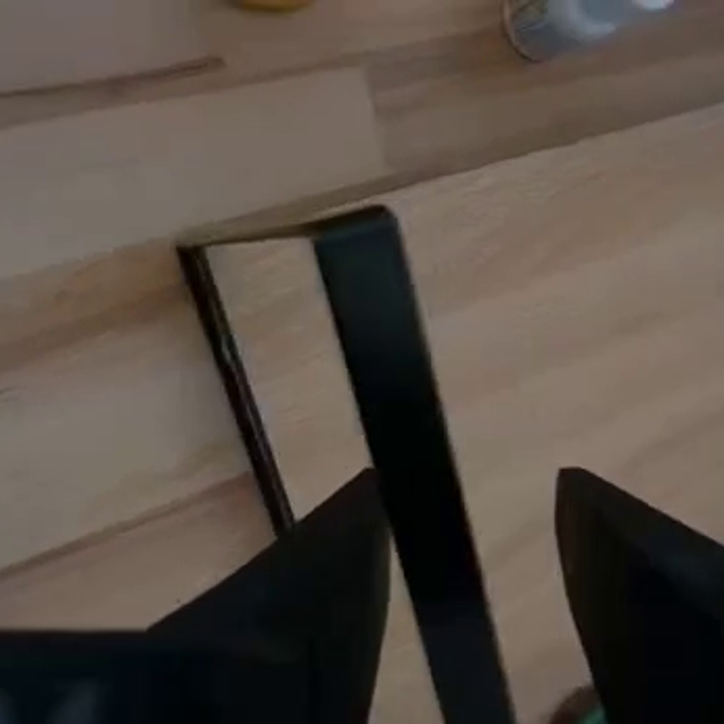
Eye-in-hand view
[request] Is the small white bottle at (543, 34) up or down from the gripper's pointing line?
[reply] In gripper coordinates, the vertical direction toward the small white bottle at (543, 34) is up.
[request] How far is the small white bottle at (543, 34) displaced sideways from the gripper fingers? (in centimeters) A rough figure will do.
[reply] Measured left/right from the fingertips, the small white bottle at (543, 34) sits 4 cm to the right.
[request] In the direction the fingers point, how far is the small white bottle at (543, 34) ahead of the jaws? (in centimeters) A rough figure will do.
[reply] Moving straight along its axis, the tool tip reaches the level of the small white bottle at (543, 34) after 20 cm.
